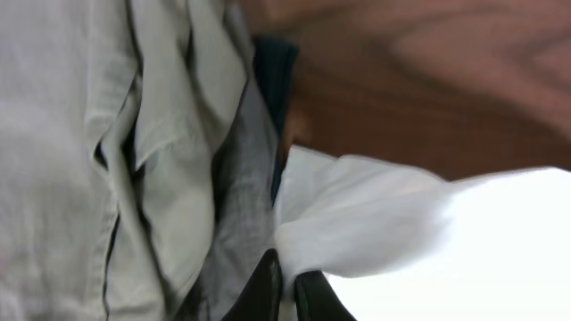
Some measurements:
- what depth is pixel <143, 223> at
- about 0.148 meters
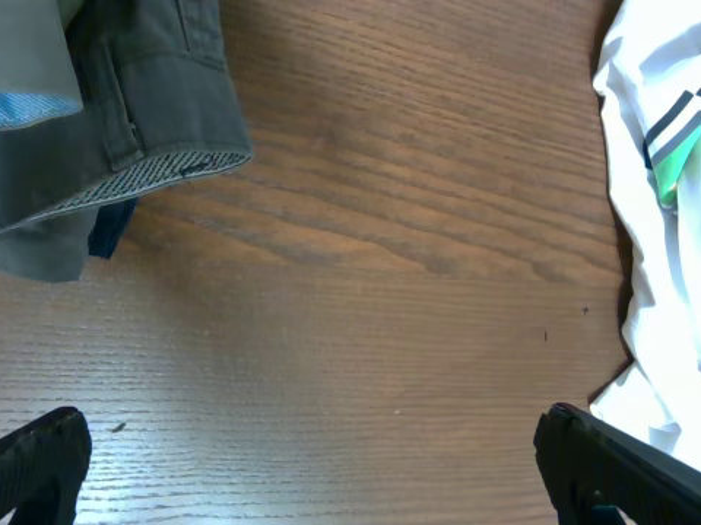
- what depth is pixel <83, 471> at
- about 0.091 meters
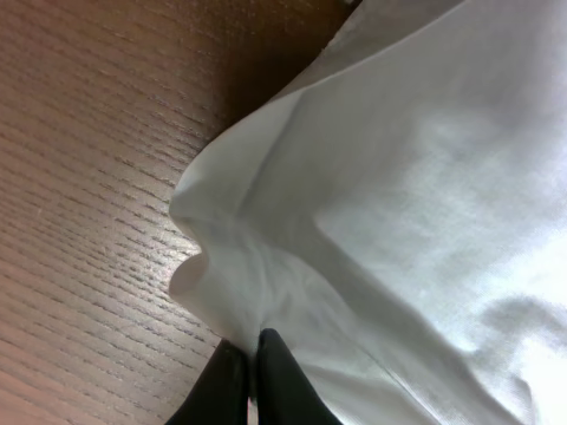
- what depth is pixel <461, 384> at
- about 0.134 meters
